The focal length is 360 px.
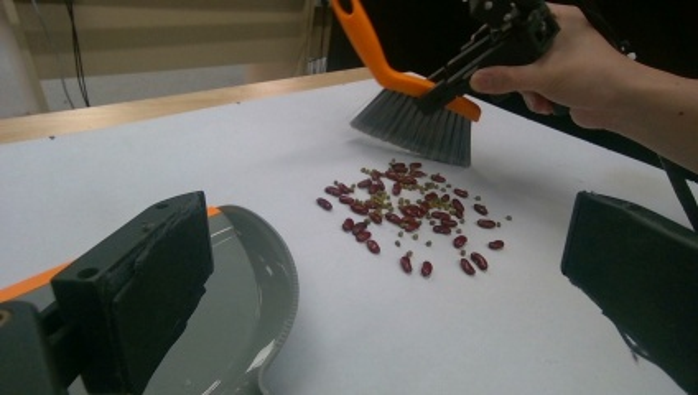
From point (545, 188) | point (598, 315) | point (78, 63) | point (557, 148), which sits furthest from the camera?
point (78, 63)

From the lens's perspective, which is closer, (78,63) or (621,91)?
(621,91)

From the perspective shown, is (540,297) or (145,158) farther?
(145,158)

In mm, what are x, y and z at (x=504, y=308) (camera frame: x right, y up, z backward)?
(109, -78, -249)

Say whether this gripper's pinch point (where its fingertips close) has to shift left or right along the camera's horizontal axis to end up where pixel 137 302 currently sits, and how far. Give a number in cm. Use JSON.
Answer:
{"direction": "left", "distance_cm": 4.6}

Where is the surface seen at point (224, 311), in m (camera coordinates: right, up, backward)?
(-0.073, -0.067, -0.210)

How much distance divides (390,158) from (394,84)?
0.268 ft

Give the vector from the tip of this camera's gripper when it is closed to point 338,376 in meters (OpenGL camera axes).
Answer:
(-0.016, -0.094, -0.080)

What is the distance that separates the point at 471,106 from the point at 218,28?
1.428m

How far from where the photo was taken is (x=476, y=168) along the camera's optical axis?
1.381 feet

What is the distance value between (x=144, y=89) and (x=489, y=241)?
5.021 ft

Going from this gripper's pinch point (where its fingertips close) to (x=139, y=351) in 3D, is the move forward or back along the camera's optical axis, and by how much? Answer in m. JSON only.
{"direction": "back", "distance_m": 0.050}

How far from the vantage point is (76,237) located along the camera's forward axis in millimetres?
239

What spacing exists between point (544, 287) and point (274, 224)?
0.215 m

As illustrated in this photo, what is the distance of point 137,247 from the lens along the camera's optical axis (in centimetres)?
6.3

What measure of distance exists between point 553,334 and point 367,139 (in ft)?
0.931

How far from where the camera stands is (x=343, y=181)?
13.79 inches

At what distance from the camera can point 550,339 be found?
233 millimetres

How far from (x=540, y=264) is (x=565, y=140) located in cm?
34.2

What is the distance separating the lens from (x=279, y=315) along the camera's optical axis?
0.196 m

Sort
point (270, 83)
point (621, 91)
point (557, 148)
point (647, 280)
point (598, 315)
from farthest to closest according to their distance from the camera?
point (270, 83) → point (557, 148) → point (621, 91) → point (598, 315) → point (647, 280)

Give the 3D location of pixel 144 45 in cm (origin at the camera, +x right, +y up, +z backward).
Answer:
(-77.6, 57.7, -134.1)

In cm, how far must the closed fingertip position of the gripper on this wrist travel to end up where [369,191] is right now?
23.0

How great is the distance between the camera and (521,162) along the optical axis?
1.497 feet

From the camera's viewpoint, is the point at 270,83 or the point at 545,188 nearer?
the point at 545,188

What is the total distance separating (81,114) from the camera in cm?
40.6

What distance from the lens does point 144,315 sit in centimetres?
6.3
